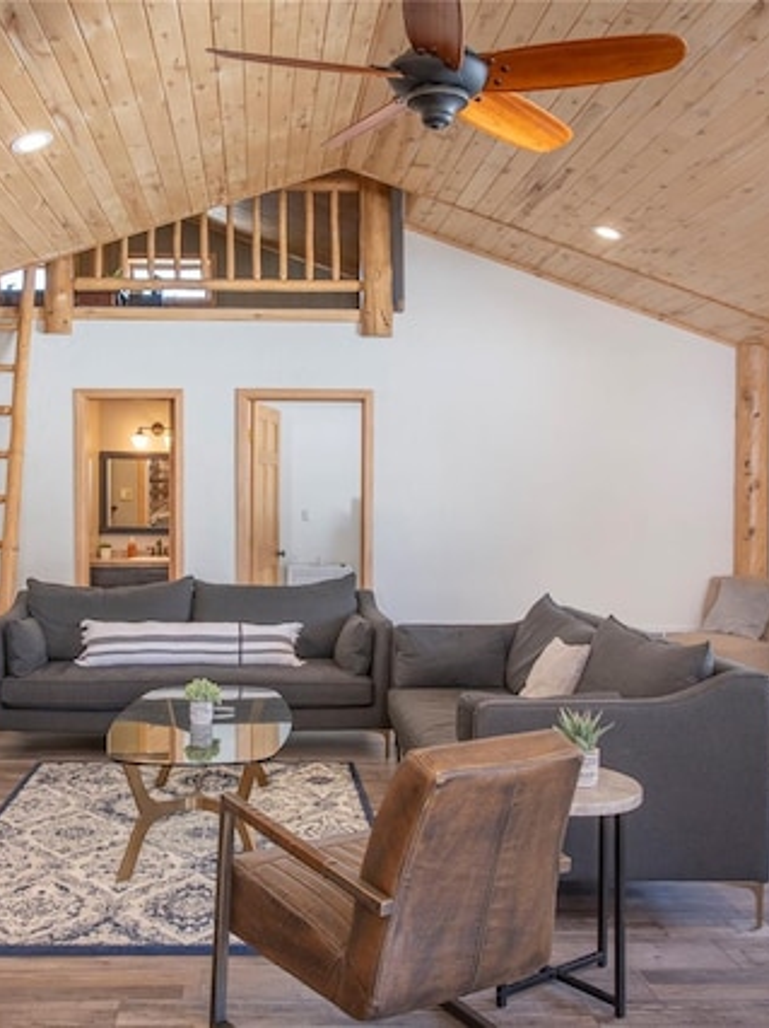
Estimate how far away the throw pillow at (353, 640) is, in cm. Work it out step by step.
Edge pixels: (360, 614), (349, 673)
True size: about 32.0 cm
Apparent size = sqrt((360 - 349)^2 + (673 - 614)^2) = 60 px
Focal length: about 930 px
Depth = focal length * true size / apparent size = 930 * 32.0 / 60 = 496.0 cm
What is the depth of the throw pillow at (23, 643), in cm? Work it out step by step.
Edge pixels: (26, 617), (26, 675)
True size: about 30.7 cm
Apparent size = 675 - 617 = 58 px
Depth = focal length * true size / apparent size = 930 * 30.7 / 58 = 492.3 cm
